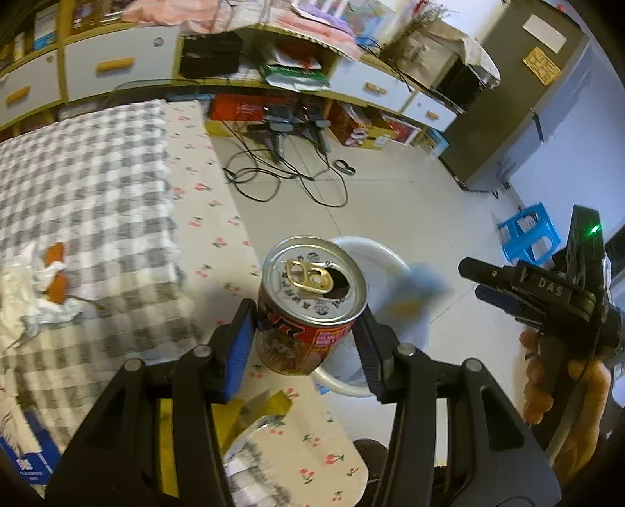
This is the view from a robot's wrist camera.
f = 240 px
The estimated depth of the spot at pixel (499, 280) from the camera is 5 in.
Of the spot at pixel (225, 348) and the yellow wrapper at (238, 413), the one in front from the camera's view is the spot at pixel (225, 348).
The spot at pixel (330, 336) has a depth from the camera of 4 in.
